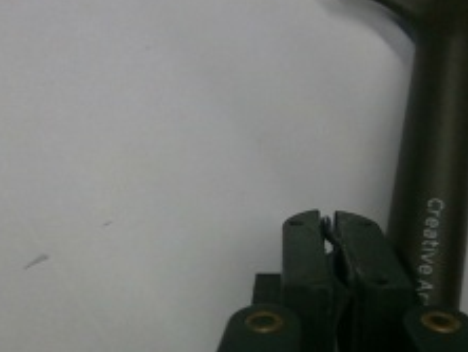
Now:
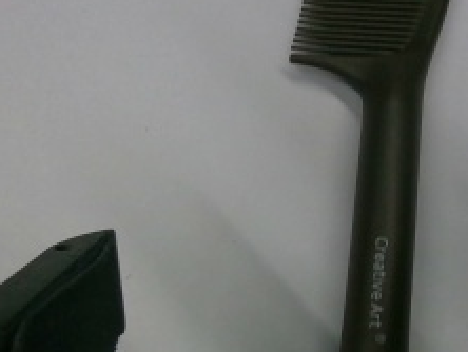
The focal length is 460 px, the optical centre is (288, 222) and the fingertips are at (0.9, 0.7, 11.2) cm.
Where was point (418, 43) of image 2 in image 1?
out of view
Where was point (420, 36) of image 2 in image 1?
out of view
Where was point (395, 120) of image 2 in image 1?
[456, 62]
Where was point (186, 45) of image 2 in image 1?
out of view
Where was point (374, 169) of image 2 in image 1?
[427, 117]
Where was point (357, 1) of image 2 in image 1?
out of view
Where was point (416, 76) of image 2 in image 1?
out of view
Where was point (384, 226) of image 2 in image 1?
[438, 186]
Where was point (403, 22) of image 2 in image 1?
out of view
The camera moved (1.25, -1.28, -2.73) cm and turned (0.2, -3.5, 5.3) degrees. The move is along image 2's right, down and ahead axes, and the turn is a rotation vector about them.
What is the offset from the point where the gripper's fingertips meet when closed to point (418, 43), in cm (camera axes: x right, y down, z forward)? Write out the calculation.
Same point in image 1: out of view, so can't triangulate
Depth by eye ≈ 14.8 cm
Right of the camera = (x - centre x) · depth / focal length = (418 - 288) · 14.8 / 460 = 4.2 cm
Down from the camera = (y - centre y) · depth / focal length = (43 - 222) · 14.8 / 460 = -5.8 cm
From the fingertips = (right, down, depth) - fingertips = (4.2, -5.8, 14.8) - (0.9, 0.7, 11.2) = (3.3, -6.5, 3.6) cm
Between the fingers? no
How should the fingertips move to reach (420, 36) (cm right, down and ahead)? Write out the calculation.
Same point in image 1: out of view, so can't triangulate
Depth by eye ≈ 14.9 cm
Right of the camera = (x - centre x) · depth / focal length = (420 - 288) · 14.9 / 460 = 4.3 cm
Down from the camera = (y - centre y) · depth / focal length = (36 - 222) · 14.9 / 460 = -6.0 cm
From the fingertips = (right, down, depth) - fingertips = (4.3, -6.0, 14.9) - (0.9, 0.7, 11.2) = (3.4, -6.7, 3.7) cm
Between the fingers? no
